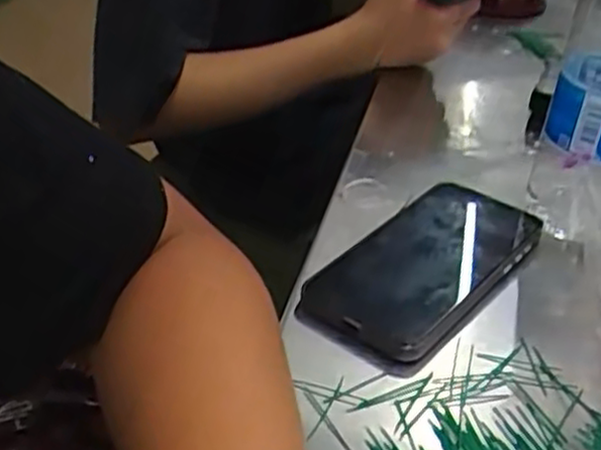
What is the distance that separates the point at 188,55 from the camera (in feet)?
2.324

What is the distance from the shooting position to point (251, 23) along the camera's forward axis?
0.954 m

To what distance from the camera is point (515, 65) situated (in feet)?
2.439

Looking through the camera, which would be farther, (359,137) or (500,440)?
(359,137)

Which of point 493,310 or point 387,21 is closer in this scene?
point 493,310

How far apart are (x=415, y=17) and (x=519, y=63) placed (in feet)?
0.488

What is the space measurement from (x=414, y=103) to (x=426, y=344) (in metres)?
0.387

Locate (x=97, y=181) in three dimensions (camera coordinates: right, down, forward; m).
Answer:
(-0.090, -0.019, 0.337)

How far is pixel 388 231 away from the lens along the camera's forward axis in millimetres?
461

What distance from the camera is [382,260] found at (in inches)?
17.58

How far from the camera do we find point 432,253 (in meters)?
0.452

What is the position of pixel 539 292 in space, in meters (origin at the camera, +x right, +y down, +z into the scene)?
(0.165, 0.046, 0.519)

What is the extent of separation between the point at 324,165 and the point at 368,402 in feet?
1.265

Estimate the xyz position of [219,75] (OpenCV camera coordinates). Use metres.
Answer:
(-0.077, -0.143, 0.722)

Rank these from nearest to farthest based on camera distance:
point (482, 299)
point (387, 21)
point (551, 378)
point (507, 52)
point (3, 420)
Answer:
point (551, 378) → point (482, 299) → point (387, 21) → point (507, 52) → point (3, 420)

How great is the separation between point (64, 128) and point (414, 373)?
20.8 cm

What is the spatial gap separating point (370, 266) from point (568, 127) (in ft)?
0.490

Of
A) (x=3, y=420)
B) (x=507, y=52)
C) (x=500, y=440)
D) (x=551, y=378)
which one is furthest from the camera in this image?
(x=3, y=420)

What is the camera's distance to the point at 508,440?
13.94 inches

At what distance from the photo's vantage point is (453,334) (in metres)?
0.409

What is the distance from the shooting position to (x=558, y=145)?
461 mm

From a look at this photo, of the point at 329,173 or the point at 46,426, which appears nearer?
the point at 329,173

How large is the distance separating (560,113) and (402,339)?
17.7cm
